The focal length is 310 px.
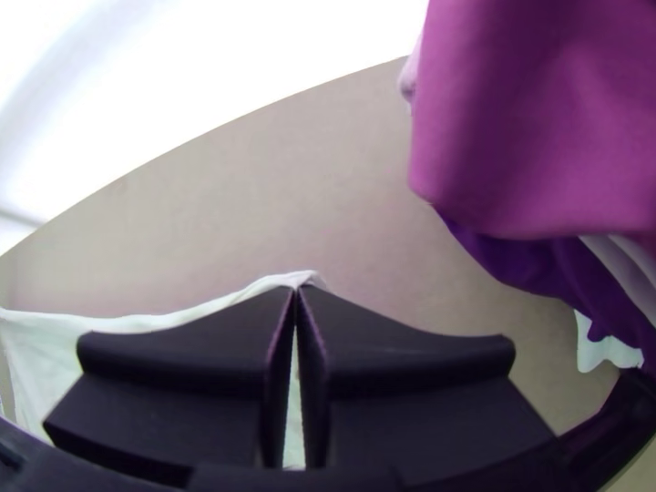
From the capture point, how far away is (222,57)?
0.783 feet

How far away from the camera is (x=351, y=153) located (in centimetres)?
20.7

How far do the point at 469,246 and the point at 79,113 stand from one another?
1.268 feet

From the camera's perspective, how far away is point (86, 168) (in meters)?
0.30

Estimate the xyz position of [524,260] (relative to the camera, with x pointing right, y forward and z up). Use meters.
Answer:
(0.081, 0.111, -0.008)

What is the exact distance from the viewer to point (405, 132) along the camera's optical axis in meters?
0.20

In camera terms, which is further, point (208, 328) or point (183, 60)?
point (183, 60)

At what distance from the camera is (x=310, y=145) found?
0.22 meters

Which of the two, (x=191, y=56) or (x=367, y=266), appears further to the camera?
(x=191, y=56)

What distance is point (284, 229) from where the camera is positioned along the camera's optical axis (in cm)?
21.1

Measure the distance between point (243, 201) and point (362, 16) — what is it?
182 mm

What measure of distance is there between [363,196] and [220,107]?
15.8 cm

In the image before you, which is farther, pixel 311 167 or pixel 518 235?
pixel 311 167

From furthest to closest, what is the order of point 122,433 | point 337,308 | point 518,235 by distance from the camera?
point 337,308, point 518,235, point 122,433

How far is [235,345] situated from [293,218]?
16.6 centimetres

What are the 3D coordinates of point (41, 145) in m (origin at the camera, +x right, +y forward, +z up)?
(-0.372, 0.262, 0.119)

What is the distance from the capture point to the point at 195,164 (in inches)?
9.54

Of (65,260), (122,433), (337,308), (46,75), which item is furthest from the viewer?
(65,260)

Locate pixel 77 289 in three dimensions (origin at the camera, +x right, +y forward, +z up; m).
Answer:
(-0.278, 0.268, -0.059)

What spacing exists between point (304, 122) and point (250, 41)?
0.10 metres

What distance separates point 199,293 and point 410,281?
0.15m

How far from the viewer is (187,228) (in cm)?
23.4

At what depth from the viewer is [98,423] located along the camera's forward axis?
0.092ft
